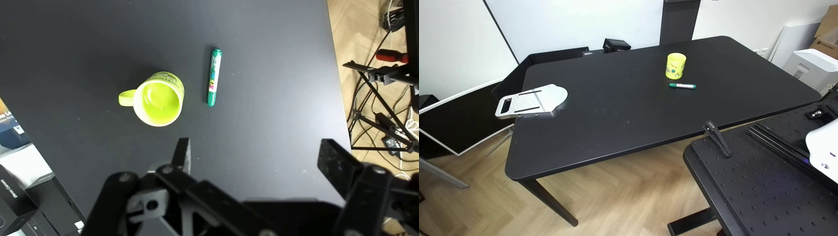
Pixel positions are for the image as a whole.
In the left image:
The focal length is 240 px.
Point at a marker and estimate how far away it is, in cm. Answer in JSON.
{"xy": [214, 77], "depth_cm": 49.1}
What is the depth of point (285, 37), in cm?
48.6
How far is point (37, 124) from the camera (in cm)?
53.3
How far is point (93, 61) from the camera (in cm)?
49.0
